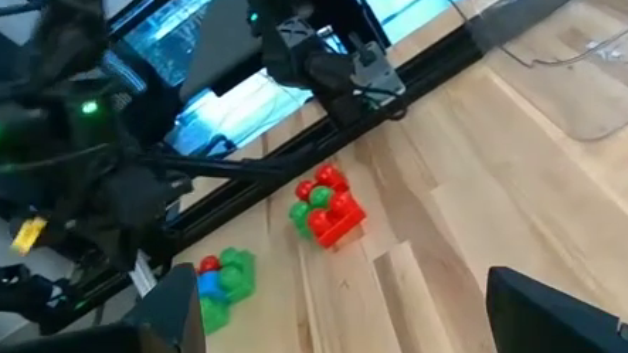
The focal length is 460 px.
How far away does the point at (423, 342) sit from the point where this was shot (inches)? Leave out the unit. 15.2
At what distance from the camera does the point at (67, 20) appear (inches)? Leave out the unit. 17.4
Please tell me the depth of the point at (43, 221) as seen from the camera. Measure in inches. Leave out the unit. 17.9
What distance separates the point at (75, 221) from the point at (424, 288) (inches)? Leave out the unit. 13.9
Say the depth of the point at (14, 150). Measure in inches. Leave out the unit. 17.0
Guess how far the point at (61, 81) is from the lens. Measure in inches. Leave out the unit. 17.6
